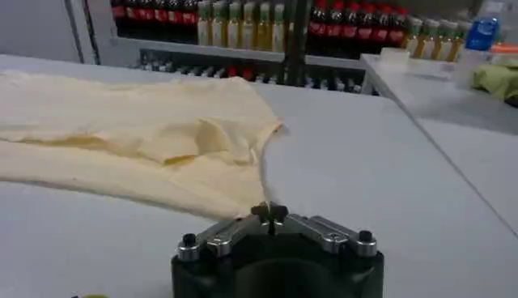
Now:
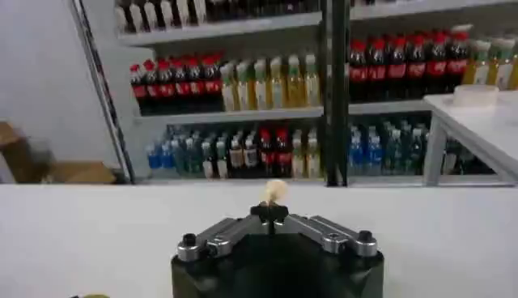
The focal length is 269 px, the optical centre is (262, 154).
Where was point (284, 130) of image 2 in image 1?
[249, 72]
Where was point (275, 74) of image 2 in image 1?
[247, 16]
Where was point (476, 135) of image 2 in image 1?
[379, 77]
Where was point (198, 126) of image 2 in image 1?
[172, 58]
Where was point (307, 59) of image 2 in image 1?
[277, 7]
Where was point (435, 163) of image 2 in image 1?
hidden
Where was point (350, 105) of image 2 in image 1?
[306, 56]
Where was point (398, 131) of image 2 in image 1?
[343, 84]
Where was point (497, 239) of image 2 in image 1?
[348, 111]
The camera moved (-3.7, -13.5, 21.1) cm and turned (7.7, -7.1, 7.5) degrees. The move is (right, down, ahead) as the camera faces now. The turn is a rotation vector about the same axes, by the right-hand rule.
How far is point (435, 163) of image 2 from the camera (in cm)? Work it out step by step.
In image 1: hidden, so can't triangulate
Estimated depth ~ 91.7 cm
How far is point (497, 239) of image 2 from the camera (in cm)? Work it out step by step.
In image 1: (348, 111)
Lens distortion: small
With the camera's turn undone = (348, 111) rotated by (-7.7, 7.1, -7.5) degrees = (380, 133)
Shift in x = 380 - 497 = -117 px
Pixels from centre = 380 - 262 = 118 px
Depth = (focal length * move right - pixels from centre * move ahead) / shift = (269 * (-3.7) - 118 * 21.1) / (-117) = (-995.3 - 2489.8) / (-117) = -3485.1 / (-117) = 29.8 cm
